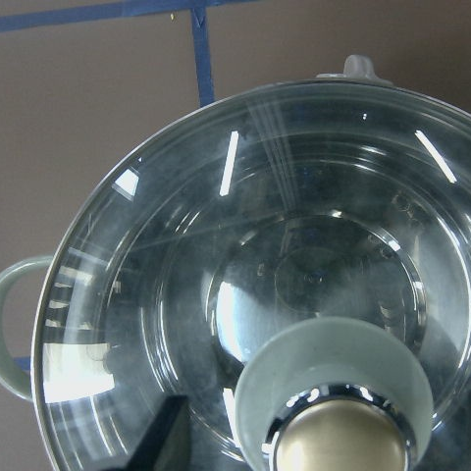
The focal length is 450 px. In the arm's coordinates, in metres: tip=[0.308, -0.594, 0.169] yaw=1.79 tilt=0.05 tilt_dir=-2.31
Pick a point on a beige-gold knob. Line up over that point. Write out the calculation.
Beige-gold knob: pixel (338, 434)
Where the gripper would land: (325, 402)
Gap right in the image ≈ 0.003 m
Gap up in the image ≈ 0.004 m
Image right, in the arm's axes = (cos(yaw), sin(yaw)) = (cos(1.79), sin(1.79)) = (-0.217, 0.976)
Image up, in the arm's axes = (-sin(yaw), cos(yaw)) = (-0.976, -0.217)
Move = gap right × image right + gap up × image up = 0.003 × (-0.217, 0.976) + 0.004 × (-0.976, -0.217) = (-0.005, 0.002) m
New position = tip + move = (0.308, -0.594) + (-0.005, 0.002) = (0.303, -0.592) m
Length of the move = √((-0.005)² + 0.002²) = 0.005 m
Lined up already (within 0.02 m)? 0.005 < 0.02, so yes
